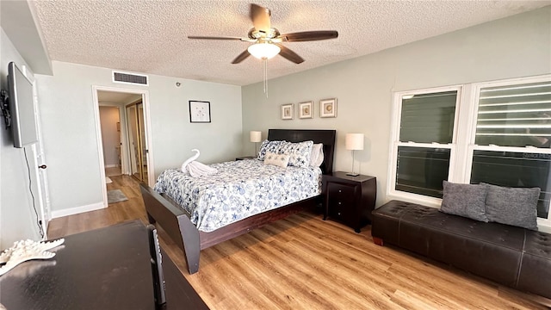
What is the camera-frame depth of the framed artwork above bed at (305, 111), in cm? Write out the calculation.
Edge pixels: (306, 101), (306, 118)
Real size parallel to the image plane ≈ 32.3 cm
Size in the image = 118 − 101 = 17 px
Focal length ≈ 230 px
Depth = focal length × real size / size in the image = 230 × 32.3 / 17 = 437.0 cm
